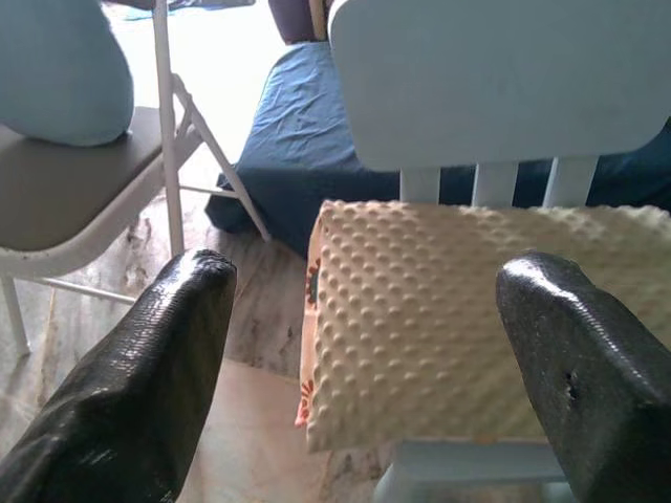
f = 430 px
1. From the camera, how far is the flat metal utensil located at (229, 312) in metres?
No flat metal utensil in view, so I can't say.
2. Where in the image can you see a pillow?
(440, 315)
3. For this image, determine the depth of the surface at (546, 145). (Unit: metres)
About 0.482 metres.
